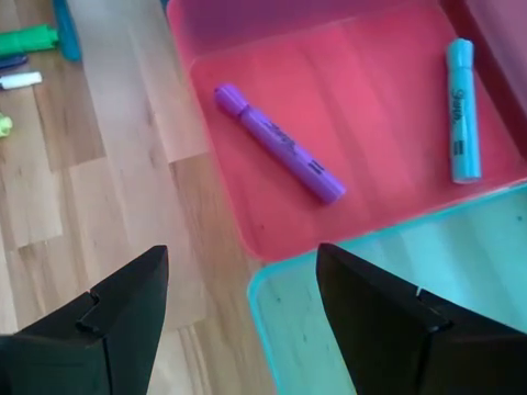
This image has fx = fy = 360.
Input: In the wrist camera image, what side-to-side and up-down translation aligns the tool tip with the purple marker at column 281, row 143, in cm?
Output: Right by 3.9cm, then up by 0.0cm
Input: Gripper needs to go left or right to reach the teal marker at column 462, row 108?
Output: Right
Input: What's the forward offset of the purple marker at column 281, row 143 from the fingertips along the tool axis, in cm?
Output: Roughly 16.5cm
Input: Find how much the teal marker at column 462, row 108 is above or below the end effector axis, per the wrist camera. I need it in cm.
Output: Up by 2.4cm
